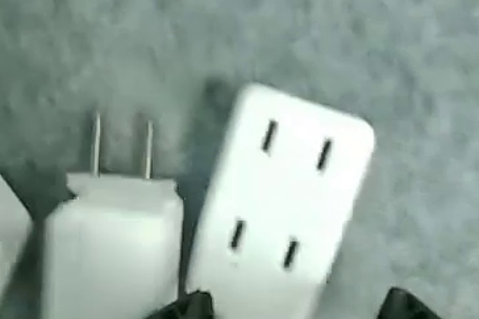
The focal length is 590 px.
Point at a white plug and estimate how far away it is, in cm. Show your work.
Position in the image: (292, 163)
Endpoints: (205, 201), (338, 245)
Span in the image = sqrt((338 - 205)^2 + (245 - 201)^2) = 140 px
Real span: about 3.0 cm
Distance = focal length * real span / span in the image = 590 * 3.0 / 140 = 12.6 cm
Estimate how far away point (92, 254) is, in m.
0.127
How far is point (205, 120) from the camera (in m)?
0.145
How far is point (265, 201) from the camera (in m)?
0.127
